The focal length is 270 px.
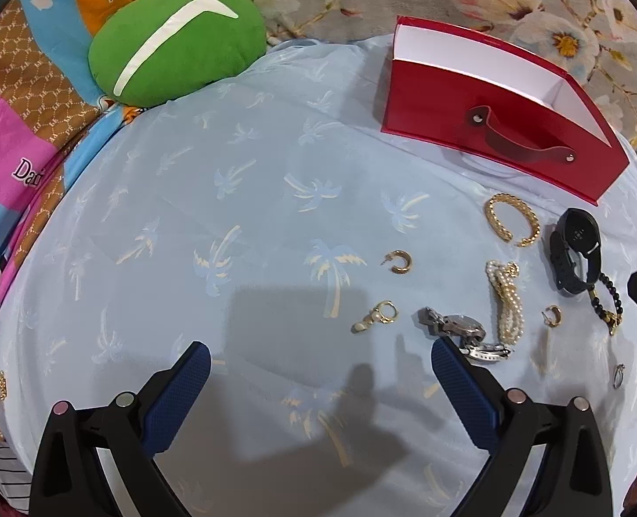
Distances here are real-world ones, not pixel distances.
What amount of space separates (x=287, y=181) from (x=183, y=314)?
0.465ft

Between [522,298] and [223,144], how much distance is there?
1.071 ft

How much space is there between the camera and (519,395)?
0.197ft

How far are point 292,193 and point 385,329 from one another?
0.440 ft

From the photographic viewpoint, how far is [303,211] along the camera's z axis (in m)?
0.213

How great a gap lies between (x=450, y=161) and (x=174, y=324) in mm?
289

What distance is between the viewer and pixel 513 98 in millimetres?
175

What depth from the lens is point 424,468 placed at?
113mm

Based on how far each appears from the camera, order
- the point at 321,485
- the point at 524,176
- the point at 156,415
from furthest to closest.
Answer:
1. the point at 524,176
2. the point at 321,485
3. the point at 156,415

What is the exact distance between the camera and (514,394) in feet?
0.199

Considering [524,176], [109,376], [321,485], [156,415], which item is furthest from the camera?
[524,176]

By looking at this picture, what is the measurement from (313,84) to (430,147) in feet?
0.673

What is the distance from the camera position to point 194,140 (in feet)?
0.936

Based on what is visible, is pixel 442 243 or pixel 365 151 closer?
pixel 442 243

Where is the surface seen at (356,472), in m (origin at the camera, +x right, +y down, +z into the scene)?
(0.021, 0.120, 0.116)

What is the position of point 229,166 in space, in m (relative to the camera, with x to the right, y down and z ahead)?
(-0.089, -0.093, 0.250)

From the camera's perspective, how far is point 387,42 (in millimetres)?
376

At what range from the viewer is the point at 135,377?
5.77 inches

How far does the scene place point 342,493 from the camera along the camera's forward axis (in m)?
0.110

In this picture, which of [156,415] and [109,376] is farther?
[109,376]

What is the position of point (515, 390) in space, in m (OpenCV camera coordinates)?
(0.064, 0.043, 0.062)

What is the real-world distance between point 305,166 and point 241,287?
0.426 feet

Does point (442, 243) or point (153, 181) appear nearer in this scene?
point (442, 243)
